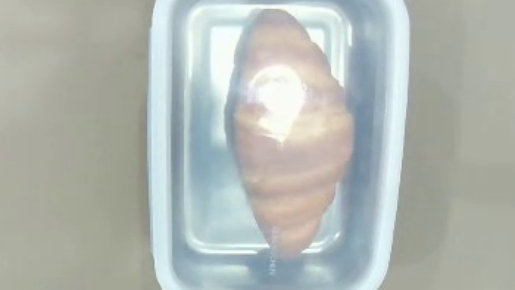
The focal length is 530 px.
Which is longer when measured in real life, the croissant at (x=290, y=124) or the container at (x=218, y=265)?
container

Considering only the image's vertical axis, to reach the container at (x=218, y=265), which way does the croissant at (x=290, y=124) need to move?
down

